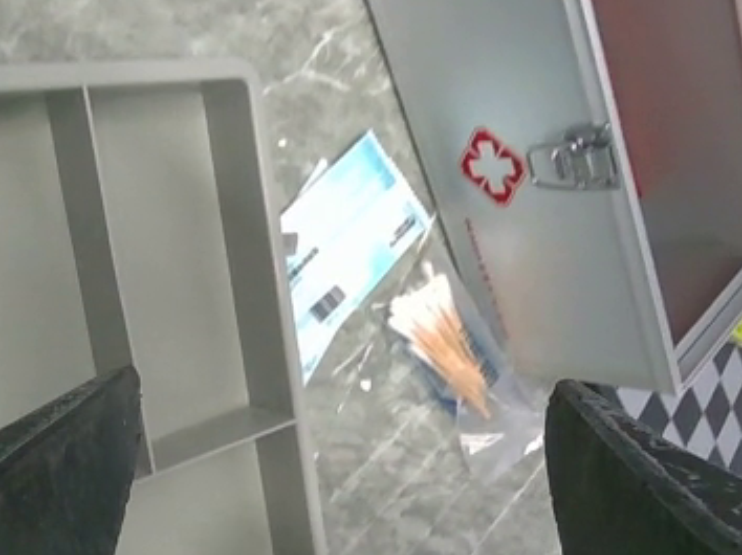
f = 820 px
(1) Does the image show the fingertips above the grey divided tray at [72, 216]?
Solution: No.
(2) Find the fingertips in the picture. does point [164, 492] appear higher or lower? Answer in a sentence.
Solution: Point [164, 492] is lower in the picture.
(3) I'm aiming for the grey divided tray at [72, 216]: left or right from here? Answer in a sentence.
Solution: In this image, the grey divided tray at [72, 216] sits on the gripper's left.
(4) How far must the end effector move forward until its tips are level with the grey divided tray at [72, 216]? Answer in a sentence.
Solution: Along where the gripper points, the separation between its tips and the grey divided tray at [72, 216] is 5.3 in.
